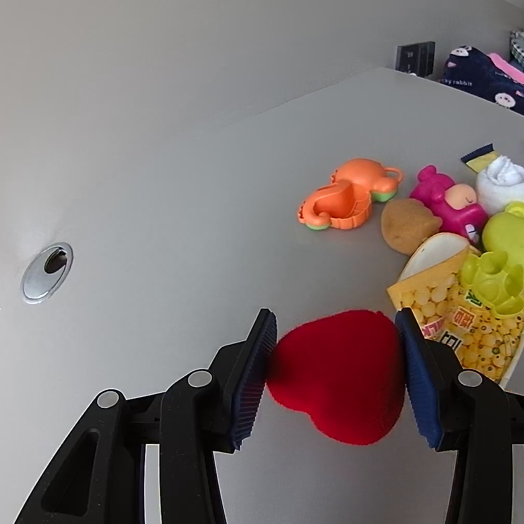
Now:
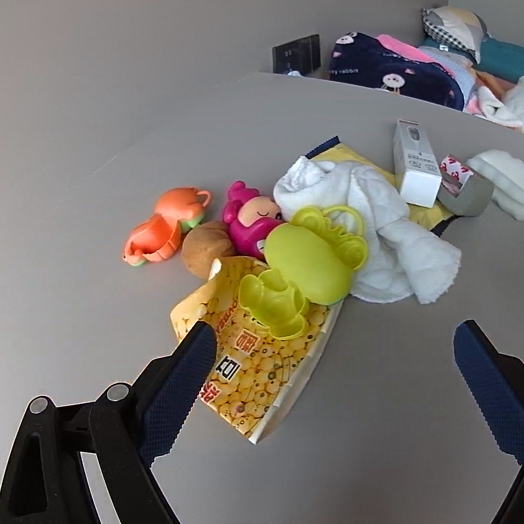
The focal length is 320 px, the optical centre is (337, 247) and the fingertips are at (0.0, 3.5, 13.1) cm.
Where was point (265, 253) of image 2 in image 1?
[483, 237]
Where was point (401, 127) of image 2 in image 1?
out of view
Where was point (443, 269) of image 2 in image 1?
out of view
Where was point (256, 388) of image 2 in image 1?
[483, 362]
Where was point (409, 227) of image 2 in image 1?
out of view
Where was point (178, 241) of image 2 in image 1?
[369, 212]
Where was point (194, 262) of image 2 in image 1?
[404, 234]
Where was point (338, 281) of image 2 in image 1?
out of view
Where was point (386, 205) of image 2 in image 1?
out of view
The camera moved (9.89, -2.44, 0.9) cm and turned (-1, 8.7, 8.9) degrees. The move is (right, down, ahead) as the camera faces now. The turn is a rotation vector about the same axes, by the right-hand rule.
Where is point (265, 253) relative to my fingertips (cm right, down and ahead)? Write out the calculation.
Match in image 1: (483, 237)
Lens distortion: too large to triangulate
Estimated depth ≈ 17.1 cm
Right of the camera = (x - centre x) × depth / focal length = (265 - 337) × 17.1 / 320 = -3.8 cm
Down from the camera = (y - centre y) × depth / focal length = (253 - 247) × 17.1 / 320 = 0.3 cm
From the fingertips = (right, down, depth) - fingertips = (-3.8, 0.3, 17.1) - (0.0, 3.5, 13.1) = (-3.8, -3.2, 4.0) cm
Between the fingers? no
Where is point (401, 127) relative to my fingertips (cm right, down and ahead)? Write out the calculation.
Match in image 1: out of view, so can't triangulate
Estimated depth ≈ 29.2 cm
Right of the camera ≈ 6.2 cm
Down from the camera ≈ -11.7 cm
From the fingertips = (right, down, depth) - fingertips = (6.2, -11.7, 29.2) - (0.0, 3.5, 13.1) = (6.2, -15.2, 16.1) cm
Between the fingers? no
